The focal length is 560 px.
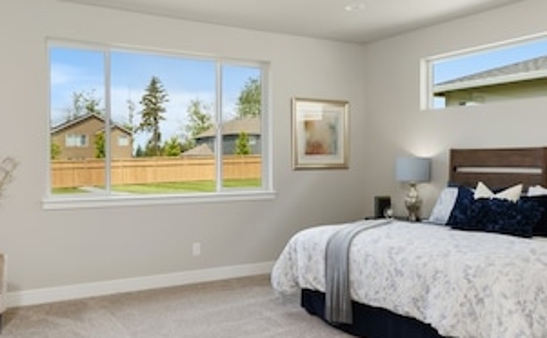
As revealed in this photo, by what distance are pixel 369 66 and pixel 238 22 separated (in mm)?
1810

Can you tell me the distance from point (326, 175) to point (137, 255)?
2.36 m

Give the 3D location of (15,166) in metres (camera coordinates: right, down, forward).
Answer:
(-2.12, -0.02, 4.55)

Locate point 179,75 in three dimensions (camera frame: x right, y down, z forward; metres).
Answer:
(-0.95, -0.92, 5.60)

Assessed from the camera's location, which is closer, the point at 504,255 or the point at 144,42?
the point at 504,255

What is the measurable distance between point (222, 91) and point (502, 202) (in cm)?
295

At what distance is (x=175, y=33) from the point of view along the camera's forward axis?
5.42 m

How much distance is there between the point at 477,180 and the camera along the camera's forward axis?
531 centimetres

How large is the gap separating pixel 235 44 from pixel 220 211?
172cm

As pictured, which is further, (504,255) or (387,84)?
(387,84)

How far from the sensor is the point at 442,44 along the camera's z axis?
5.67 m

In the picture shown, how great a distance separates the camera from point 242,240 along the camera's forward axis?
5.81 m

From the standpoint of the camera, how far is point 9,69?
4550 millimetres

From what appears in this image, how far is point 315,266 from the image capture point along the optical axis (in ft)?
13.8

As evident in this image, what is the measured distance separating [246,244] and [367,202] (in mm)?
1687

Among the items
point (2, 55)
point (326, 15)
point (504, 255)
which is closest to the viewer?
point (504, 255)

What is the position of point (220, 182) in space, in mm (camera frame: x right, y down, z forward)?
(-556, 150, 5833)

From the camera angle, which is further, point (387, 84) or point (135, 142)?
point (387, 84)

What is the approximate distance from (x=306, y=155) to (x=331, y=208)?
700mm

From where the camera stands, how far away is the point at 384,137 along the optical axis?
6.38 m

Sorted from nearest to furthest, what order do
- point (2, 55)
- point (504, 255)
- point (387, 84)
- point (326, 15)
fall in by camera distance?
point (504, 255) < point (2, 55) < point (326, 15) < point (387, 84)

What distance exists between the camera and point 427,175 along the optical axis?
567cm

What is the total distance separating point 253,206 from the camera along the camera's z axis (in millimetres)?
5897
